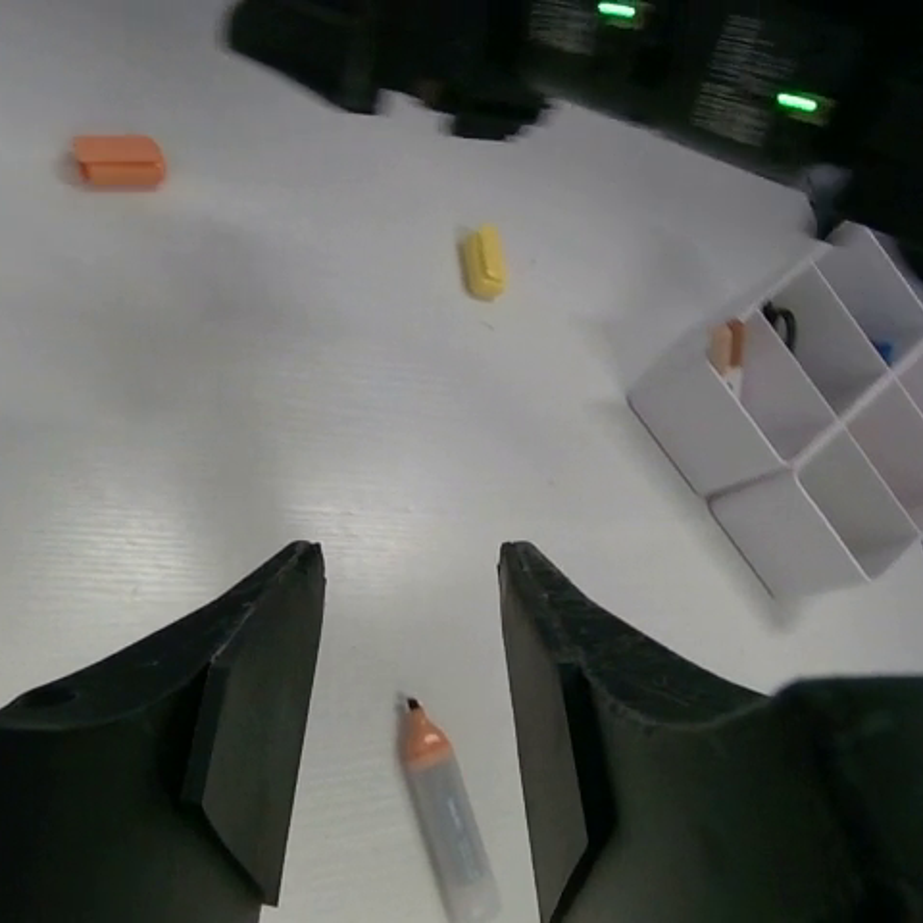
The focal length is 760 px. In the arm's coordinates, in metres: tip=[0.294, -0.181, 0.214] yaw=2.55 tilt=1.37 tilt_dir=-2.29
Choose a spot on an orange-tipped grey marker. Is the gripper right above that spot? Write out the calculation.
Orange-tipped grey marker: pixel (439, 793)
Going straight down, the gripper lands at: (172, 696)
Gap right in the picture ≈ 0.127 m
Gap up in the picture ≈ -0.034 m
Picture right, in the arm's axes = (cos(yaw), sin(yaw)) = (cos(2.55), sin(2.55)) = (-0.830, 0.558)
Picture up, in the arm's axes = (-sin(yaw), cos(yaw)) = (-0.558, -0.830)
Move = gap right · picture right + gap up · picture up = 0.127 · (-0.830, 0.558) + (-0.034) · (-0.558, -0.830) = (-0.086, 0.099) m
Target = tip + move = (0.294, -0.181) + (-0.086, 0.099) = (0.208, -0.082) m
Distance to move = √((-0.086)² + 0.099²) = 0.131 m
Lined up (within 0.02 m)? 0.131 ≥ 0.02, so no
